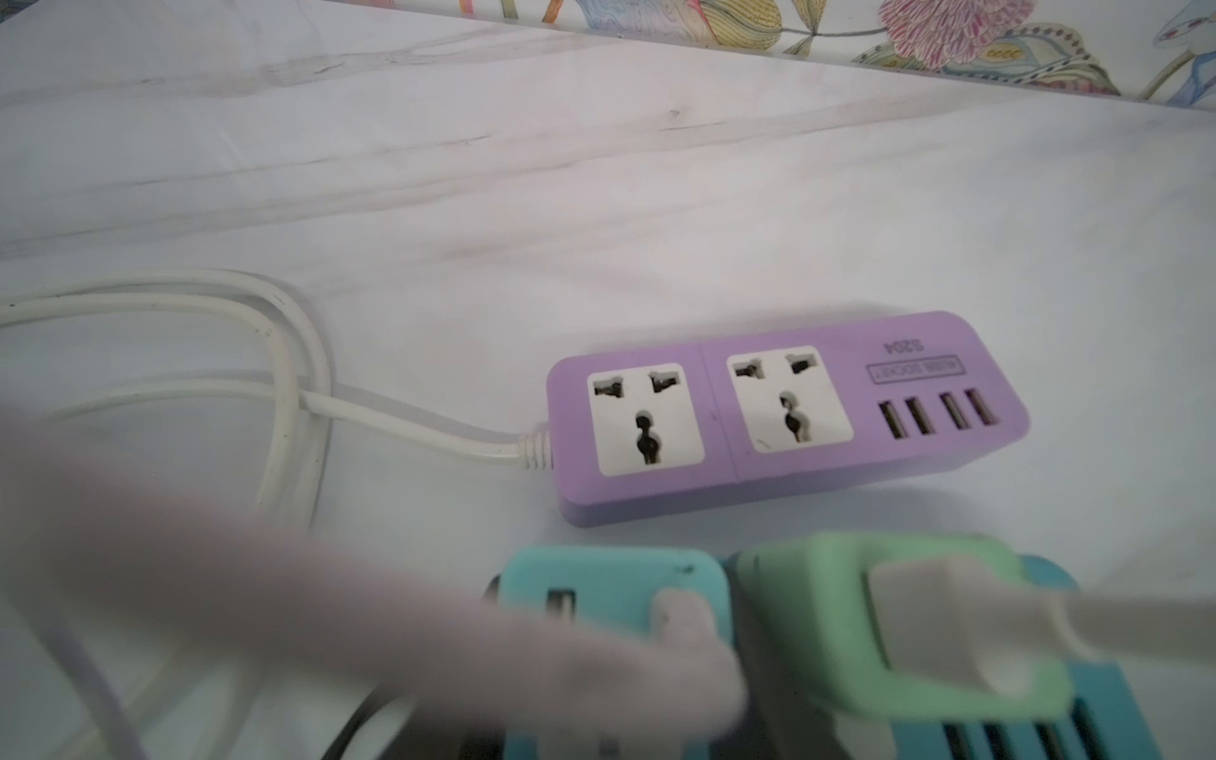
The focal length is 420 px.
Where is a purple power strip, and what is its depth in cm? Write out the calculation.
Location: (897, 397)
Edge pixels: (553, 445), (1004, 378)
Size in the image = √((1004 − 553)² + (445 − 378)²) = 456 px
Real size ≈ 15.3 cm
Distance from the camera = focal length × real size ÷ size in the image = 420 × 15.3 ÷ 456 = 14.1 cm
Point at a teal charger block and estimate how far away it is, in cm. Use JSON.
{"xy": [614, 579], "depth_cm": 7.7}
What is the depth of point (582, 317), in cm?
18.9
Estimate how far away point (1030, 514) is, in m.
0.152
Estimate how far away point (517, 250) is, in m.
0.208
